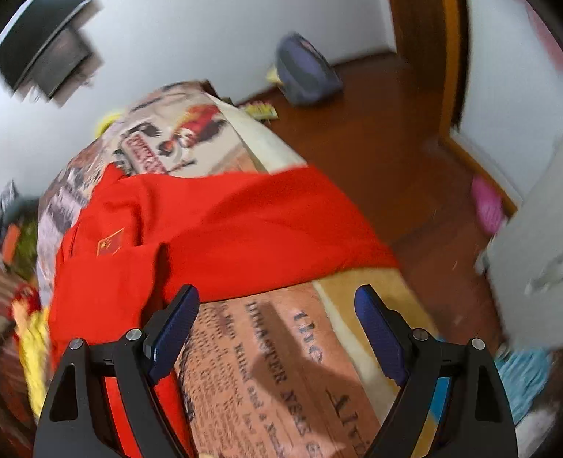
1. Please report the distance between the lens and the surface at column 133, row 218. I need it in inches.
I'd estimate 11 inches.
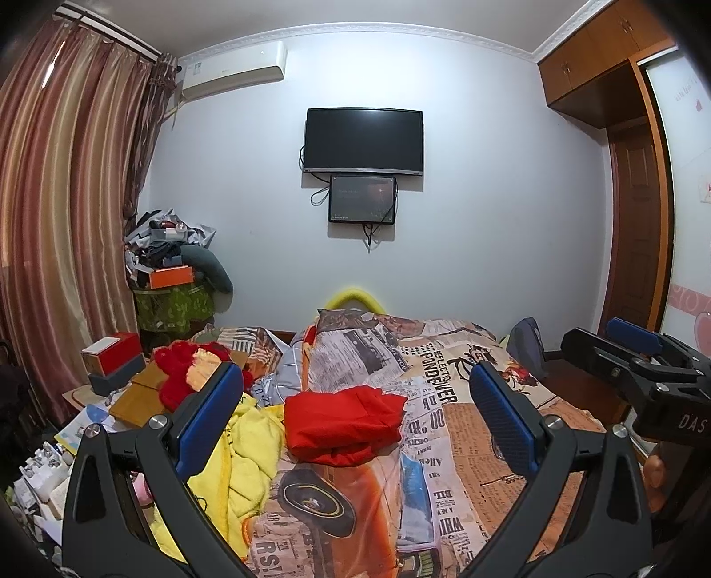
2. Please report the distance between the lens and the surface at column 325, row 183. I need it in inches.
I'd estimate 63 inches.
